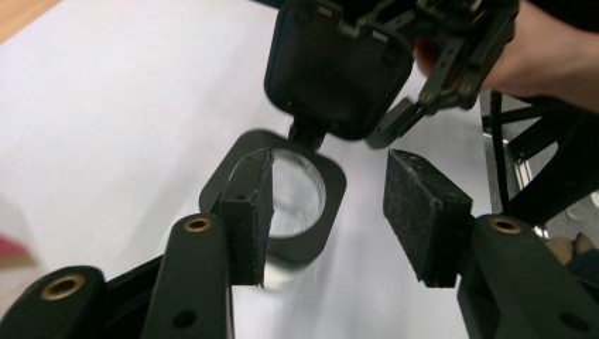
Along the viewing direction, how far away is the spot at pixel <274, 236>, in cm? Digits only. 16.0
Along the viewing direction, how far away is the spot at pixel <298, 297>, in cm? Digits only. 22.5
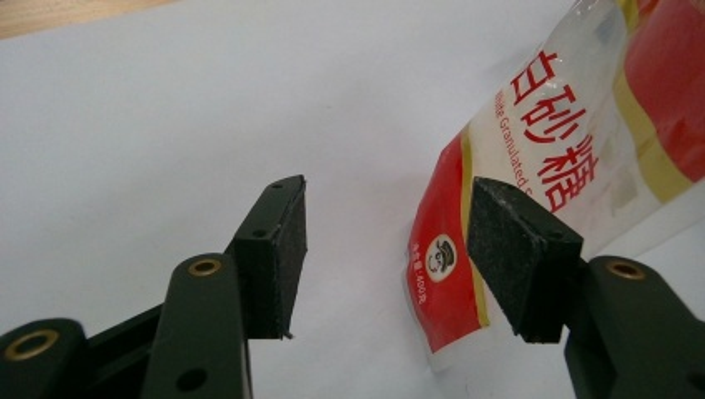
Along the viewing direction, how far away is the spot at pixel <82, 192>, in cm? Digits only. 18.8
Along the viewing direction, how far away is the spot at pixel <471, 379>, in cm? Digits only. 17.7
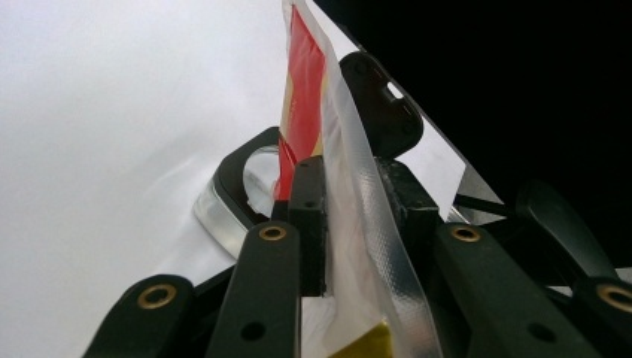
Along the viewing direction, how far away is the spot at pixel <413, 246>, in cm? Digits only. 8.0
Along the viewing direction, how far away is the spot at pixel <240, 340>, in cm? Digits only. 4.8
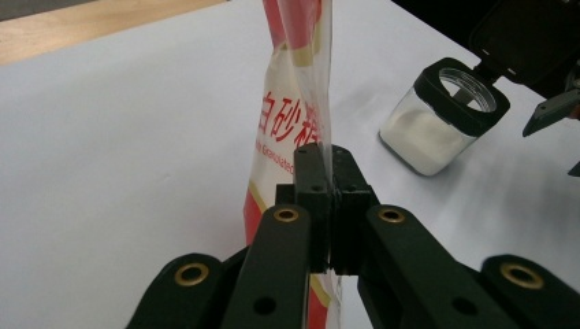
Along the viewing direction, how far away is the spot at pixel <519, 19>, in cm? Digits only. 25.0
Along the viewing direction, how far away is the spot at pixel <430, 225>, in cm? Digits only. 26.3
